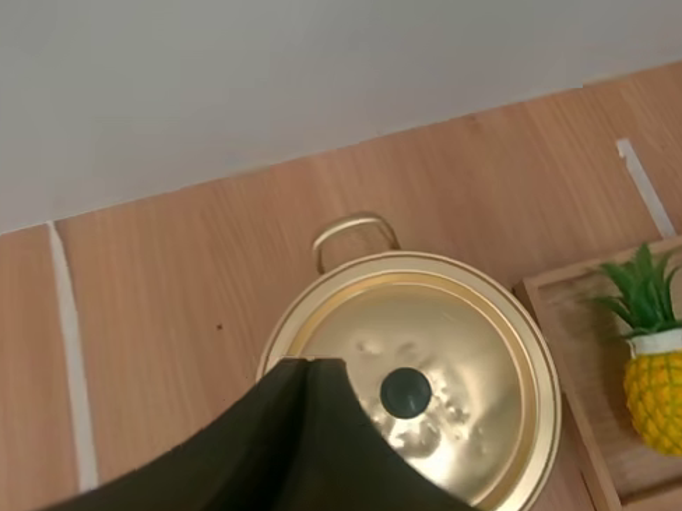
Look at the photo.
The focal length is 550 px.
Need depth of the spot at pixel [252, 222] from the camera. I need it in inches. 16.7 inches
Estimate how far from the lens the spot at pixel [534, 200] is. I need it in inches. 16.4 inches
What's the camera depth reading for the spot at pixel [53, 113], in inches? 12.5 inches
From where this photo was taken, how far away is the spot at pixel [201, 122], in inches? 14.3 inches
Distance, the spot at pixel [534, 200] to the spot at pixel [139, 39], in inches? 11.7 inches
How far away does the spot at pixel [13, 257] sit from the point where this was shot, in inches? 16.7 inches
